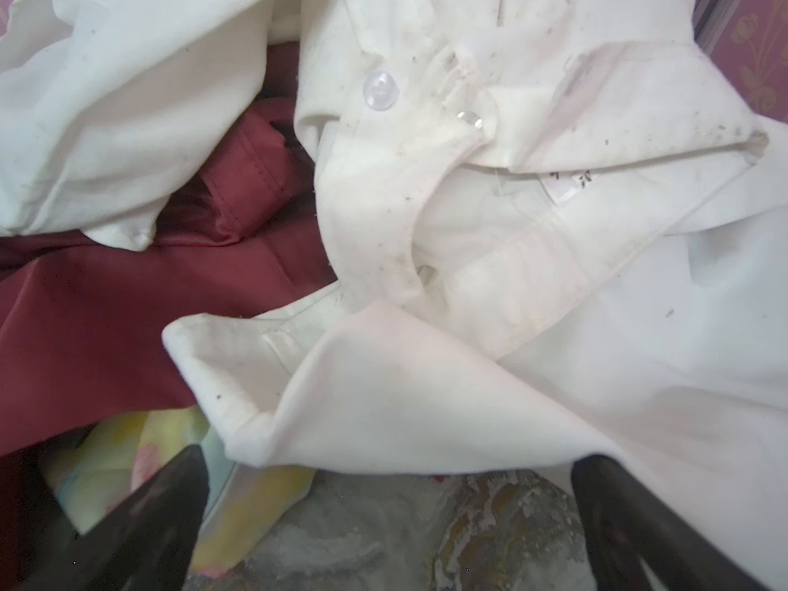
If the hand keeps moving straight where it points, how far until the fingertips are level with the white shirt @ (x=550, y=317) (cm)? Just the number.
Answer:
5.1
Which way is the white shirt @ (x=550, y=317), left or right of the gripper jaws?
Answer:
right
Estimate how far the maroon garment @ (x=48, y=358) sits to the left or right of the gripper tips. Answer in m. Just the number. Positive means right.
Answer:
-0.100
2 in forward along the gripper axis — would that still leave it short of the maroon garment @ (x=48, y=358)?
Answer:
Nope.
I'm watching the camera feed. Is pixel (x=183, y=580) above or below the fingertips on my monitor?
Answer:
Below.
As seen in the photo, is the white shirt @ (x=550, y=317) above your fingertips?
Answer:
Yep.
